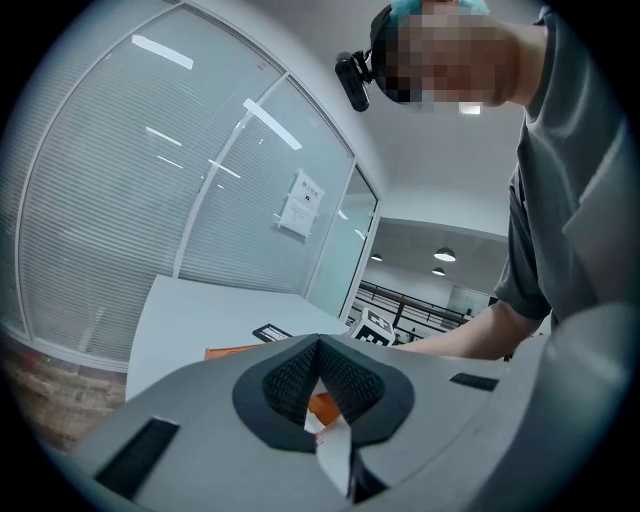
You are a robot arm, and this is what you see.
Along the camera's optical axis, how much farther is pixel <340, 273> than pixel <298, 126>? Round it.
=> 1.0 metres
Looking at this photo, is pixel <452, 301> farther from the camera than pixel <331, 302>?
=> yes
Quick one: depth of pixel <444, 222>? Round it.
=> 1.7 metres
Camera-to-pixel <451, 173> range? Round it.
=> 1.8 metres
Range to pixel <350, 234>? Round it.
=> 1.9 metres
